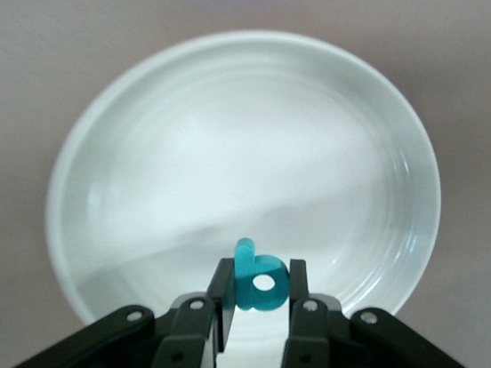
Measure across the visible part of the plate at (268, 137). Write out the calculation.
True span: about 18.6 cm
Edges: (51, 181), (437, 168)
Apparent span = sqrt((437 - 51)^2 + (181 - 168)^2) = 386 px
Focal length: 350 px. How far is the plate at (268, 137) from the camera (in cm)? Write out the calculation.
Distance from the camera = focal length * true span / apparent span = 350 * 18.6 / 386 = 16.9 cm
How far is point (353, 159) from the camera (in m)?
0.192
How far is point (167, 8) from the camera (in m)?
0.163
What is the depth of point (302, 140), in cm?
18.6
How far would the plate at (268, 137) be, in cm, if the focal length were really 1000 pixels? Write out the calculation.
Distance from the camera = focal length * true span / apparent span = 1000 * 18.6 / 386 = 48.2 cm
